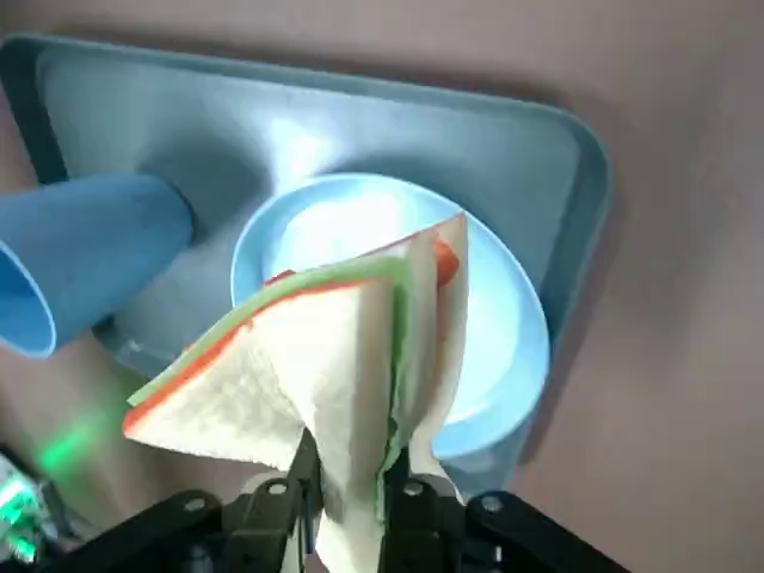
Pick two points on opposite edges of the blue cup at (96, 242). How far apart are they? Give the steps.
True span ≈ 8.2 cm
Edge pixels: (96, 176), (96, 324)
Span in the image = 324 − 176 = 148 px
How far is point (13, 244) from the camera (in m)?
0.19
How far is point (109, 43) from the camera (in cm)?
25.2
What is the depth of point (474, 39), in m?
0.19
